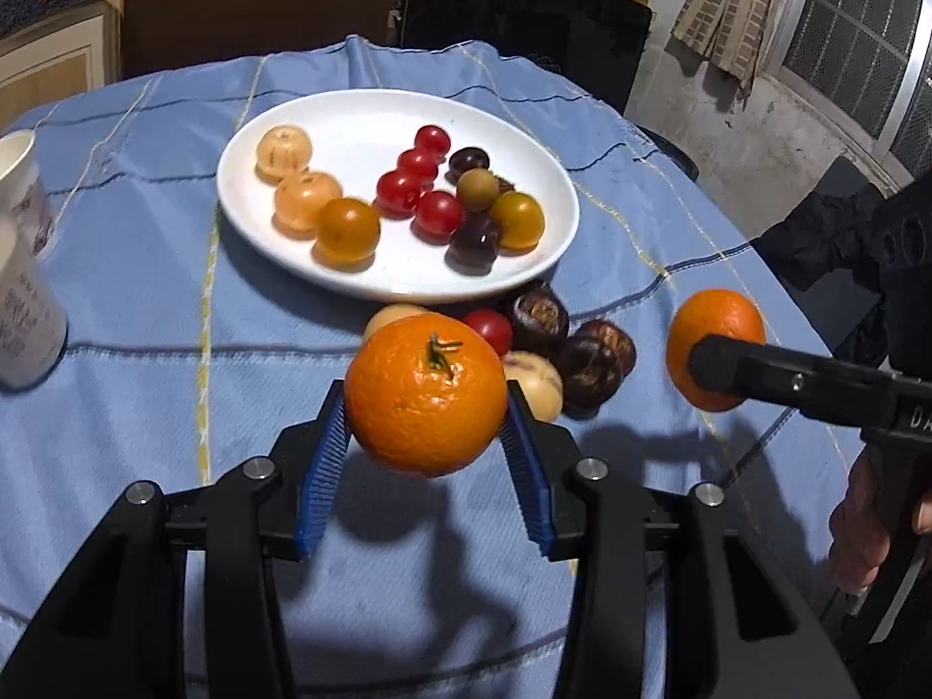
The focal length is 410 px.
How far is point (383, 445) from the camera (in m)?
0.095
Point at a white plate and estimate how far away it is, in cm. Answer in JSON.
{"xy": [357, 130], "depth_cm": 34.0}
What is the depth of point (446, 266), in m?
0.250
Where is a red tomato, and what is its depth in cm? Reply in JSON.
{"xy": [497, 328], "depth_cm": 20.4}
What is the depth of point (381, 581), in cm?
13.7
